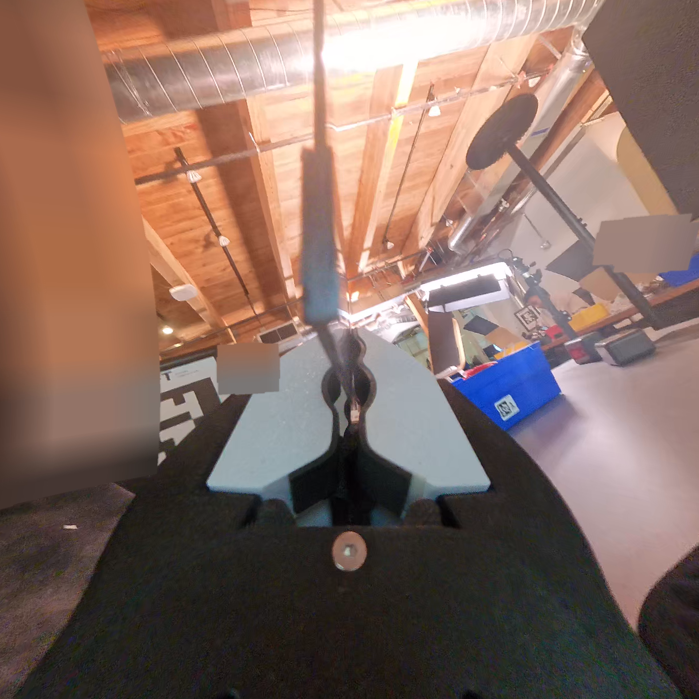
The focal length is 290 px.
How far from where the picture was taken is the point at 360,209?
3.92 meters

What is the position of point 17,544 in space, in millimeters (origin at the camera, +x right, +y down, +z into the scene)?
(-185, 109, 164)

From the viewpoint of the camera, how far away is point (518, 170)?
355.4 cm

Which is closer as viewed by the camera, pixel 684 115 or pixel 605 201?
pixel 684 115

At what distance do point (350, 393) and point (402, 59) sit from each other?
2.48 metres

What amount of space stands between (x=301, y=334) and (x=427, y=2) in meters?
3.95

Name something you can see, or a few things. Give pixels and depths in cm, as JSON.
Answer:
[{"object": "blue bin", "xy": [506, 382], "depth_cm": 50.4}, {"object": "round disc", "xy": [503, 128], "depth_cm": 159.9}]

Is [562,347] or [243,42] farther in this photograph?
[562,347]

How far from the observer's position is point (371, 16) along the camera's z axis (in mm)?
1616

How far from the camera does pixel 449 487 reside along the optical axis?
64 mm

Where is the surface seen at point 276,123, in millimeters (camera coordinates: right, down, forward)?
(-642, -1974, 2566)

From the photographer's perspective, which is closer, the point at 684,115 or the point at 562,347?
the point at 684,115

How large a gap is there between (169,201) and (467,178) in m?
3.72

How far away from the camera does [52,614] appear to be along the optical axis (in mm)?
139

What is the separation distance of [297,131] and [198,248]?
1.70m

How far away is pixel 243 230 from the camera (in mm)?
3502

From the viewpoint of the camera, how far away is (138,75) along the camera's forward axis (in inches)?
53.29

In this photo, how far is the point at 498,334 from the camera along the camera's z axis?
9.730 feet
